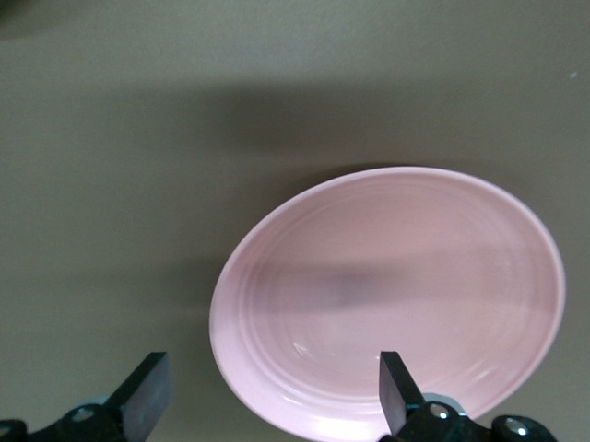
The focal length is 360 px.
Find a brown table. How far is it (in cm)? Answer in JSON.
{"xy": [111, 184], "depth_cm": 18.7}
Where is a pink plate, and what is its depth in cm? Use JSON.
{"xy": [387, 294], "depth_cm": 21.5}
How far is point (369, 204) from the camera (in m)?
0.19
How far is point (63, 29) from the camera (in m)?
0.16
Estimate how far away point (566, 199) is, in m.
0.20
